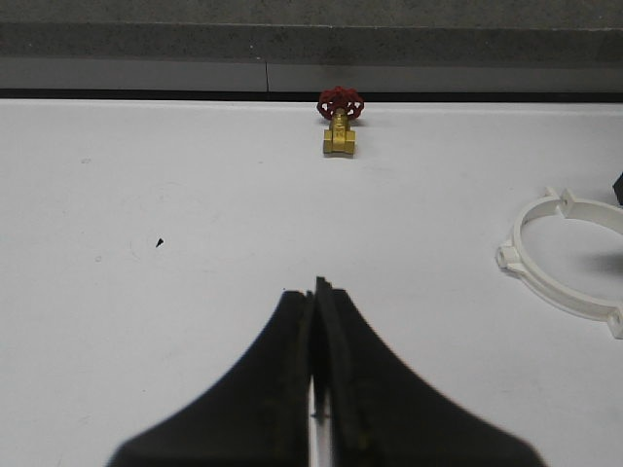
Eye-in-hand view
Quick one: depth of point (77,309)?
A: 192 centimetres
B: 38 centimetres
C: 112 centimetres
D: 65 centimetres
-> B
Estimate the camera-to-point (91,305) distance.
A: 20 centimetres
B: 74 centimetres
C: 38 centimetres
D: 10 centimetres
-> C
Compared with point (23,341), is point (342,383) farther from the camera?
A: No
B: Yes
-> A
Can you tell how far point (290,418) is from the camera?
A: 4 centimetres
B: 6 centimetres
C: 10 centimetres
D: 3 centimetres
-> B
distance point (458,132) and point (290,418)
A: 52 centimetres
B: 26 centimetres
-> A
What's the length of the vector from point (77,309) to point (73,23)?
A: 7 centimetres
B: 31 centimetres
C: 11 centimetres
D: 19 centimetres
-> B
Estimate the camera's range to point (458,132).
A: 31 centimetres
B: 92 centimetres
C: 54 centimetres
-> C
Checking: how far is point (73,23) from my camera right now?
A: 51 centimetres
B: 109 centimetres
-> A
